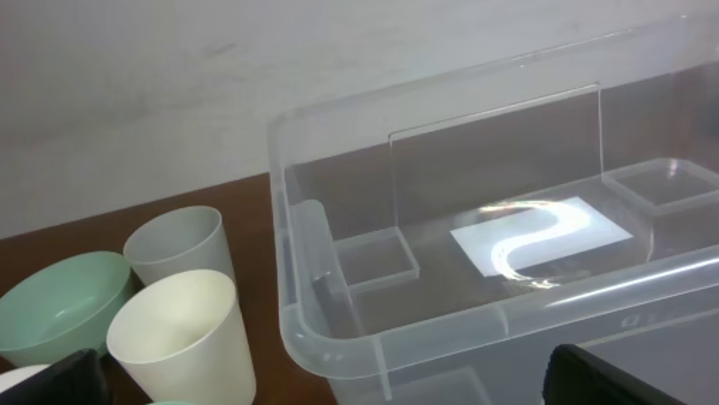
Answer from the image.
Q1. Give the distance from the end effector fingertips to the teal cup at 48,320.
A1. 41.5 cm

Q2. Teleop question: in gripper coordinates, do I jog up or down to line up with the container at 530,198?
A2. down

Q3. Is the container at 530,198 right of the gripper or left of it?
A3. right

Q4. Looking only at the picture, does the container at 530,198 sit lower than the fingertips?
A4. no

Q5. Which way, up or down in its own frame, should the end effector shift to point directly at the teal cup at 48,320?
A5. down

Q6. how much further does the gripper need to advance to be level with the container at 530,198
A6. 32.8 cm

